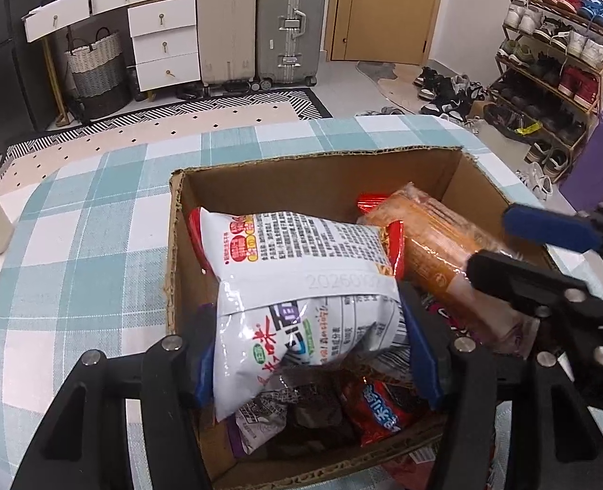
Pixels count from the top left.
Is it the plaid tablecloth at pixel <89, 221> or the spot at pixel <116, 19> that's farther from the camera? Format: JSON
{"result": "spot at pixel <116, 19>"}
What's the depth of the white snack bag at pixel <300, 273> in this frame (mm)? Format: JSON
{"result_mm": 85}
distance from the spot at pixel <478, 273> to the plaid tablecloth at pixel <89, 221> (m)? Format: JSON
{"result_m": 0.341}
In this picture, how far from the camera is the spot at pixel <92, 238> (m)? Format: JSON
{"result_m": 0.246}
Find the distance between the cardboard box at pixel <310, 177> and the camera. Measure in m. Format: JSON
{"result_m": 0.174}
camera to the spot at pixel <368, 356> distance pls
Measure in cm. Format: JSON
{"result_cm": 9.4}
